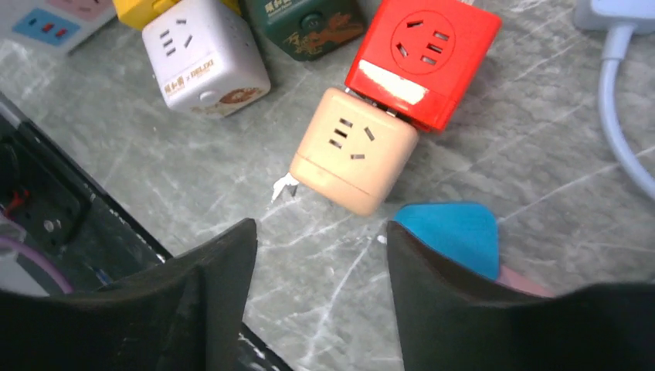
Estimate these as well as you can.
depth reading for the spot at pixel (633, 65) ... 19.1 centimetres.
3D distance between the spot at pixel (185, 117) and the spot at pixel (453, 249) ... 23.1 centimetres.
3D distance between the spot at pixel (350, 52) and the spot at pixel (633, 65) ... 16.9 centimetres.
